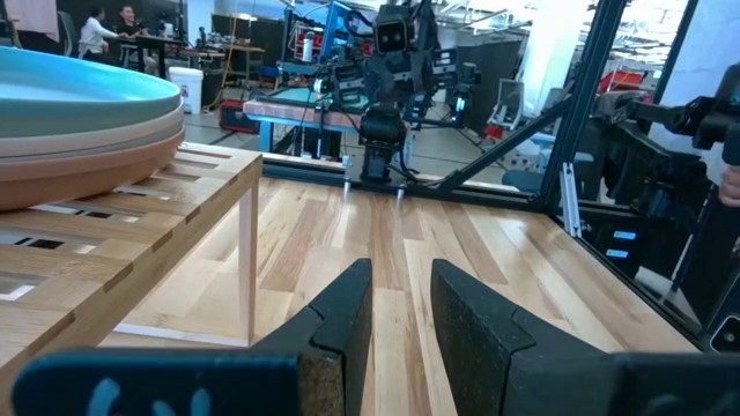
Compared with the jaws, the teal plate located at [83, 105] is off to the left.
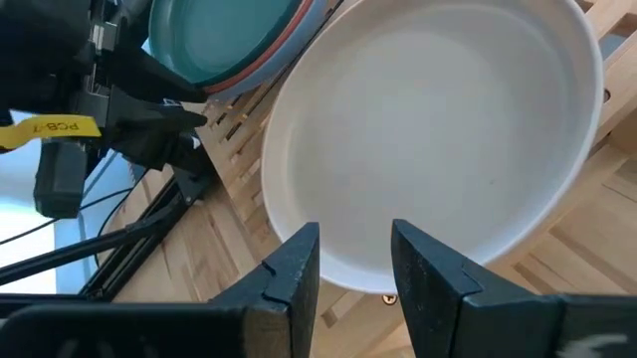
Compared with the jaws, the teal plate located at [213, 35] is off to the left.
